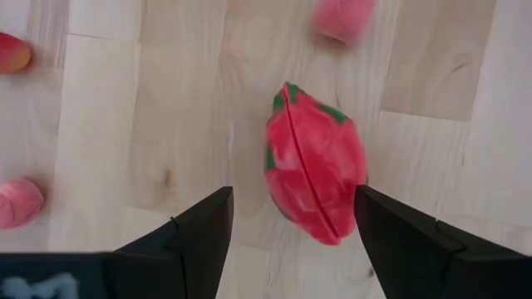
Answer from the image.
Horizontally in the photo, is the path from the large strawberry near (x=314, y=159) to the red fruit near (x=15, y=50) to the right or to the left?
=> Left.
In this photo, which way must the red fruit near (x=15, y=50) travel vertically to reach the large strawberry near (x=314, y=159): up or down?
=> Down.
